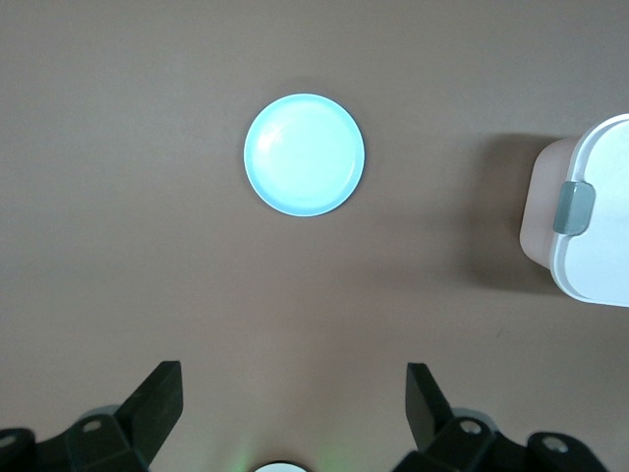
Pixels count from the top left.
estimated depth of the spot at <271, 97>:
58.8 centimetres.
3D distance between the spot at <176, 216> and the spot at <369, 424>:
50.3 centimetres.
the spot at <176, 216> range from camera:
62.3 centimetres.
